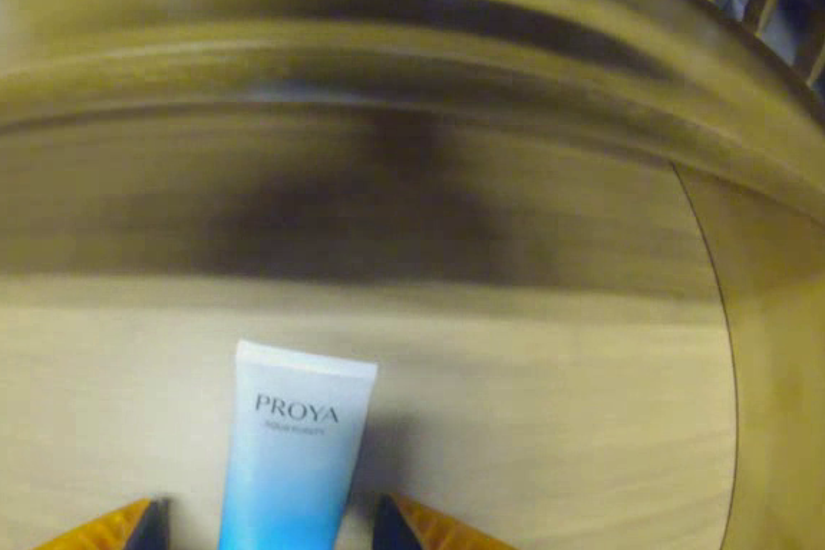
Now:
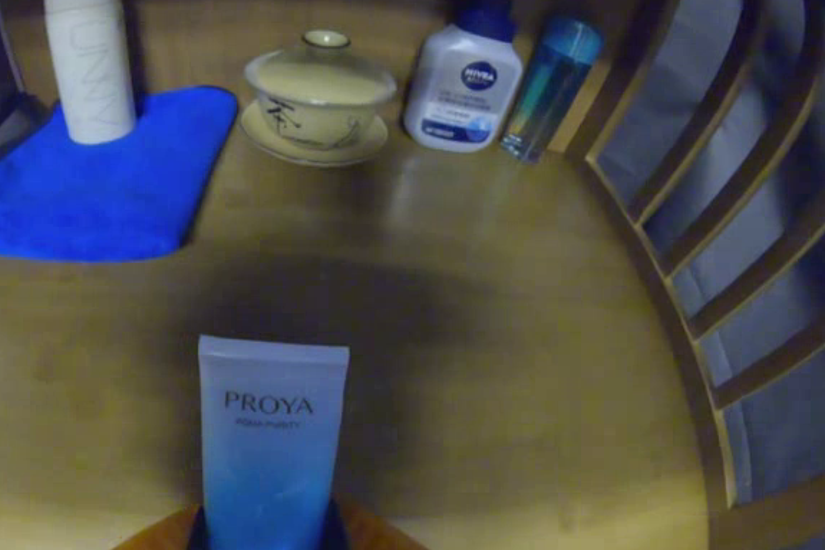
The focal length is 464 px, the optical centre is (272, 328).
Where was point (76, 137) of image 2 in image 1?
out of view
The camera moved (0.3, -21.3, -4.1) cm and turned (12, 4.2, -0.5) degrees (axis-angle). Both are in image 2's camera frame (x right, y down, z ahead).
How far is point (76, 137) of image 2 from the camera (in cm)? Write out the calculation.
In image 1: out of view, so can't triangulate
Depth by eye ≈ 23.5 cm
